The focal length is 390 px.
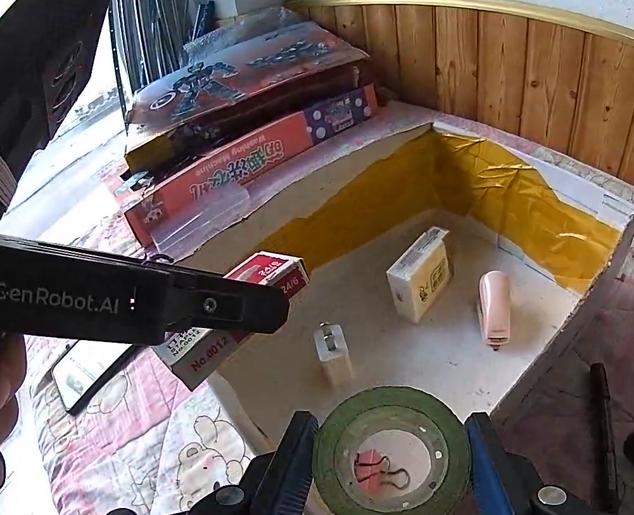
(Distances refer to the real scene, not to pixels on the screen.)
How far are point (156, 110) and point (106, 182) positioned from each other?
0.166m

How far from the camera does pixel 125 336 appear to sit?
0.276 feet

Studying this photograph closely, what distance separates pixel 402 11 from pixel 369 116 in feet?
0.740

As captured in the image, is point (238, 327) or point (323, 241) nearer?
point (238, 327)

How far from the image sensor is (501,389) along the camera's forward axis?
0.872 feet

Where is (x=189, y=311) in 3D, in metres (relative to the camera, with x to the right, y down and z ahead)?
(-0.042, 0.016, 0.122)

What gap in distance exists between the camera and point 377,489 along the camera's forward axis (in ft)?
0.319

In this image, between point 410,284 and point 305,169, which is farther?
point 305,169

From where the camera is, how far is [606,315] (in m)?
0.289

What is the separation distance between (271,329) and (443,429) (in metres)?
0.079

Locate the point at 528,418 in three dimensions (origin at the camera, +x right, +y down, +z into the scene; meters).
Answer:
(0.157, 0.119, 0.242)

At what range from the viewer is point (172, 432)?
302 mm

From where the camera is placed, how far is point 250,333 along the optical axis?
0.502 feet

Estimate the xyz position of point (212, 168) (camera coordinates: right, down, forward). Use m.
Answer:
(-0.156, -0.133, 0.553)

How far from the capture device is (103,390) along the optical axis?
0.355 metres

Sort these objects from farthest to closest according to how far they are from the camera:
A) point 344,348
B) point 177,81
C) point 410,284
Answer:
point 177,81 > point 410,284 > point 344,348

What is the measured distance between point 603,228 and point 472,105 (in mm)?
447

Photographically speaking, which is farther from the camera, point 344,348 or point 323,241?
point 323,241

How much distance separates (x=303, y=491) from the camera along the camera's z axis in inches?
3.56

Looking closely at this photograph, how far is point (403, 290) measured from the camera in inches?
12.27

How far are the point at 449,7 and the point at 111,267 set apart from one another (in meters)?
0.683

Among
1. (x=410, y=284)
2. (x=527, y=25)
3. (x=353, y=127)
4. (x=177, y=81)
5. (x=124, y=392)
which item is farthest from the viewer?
(x=177, y=81)
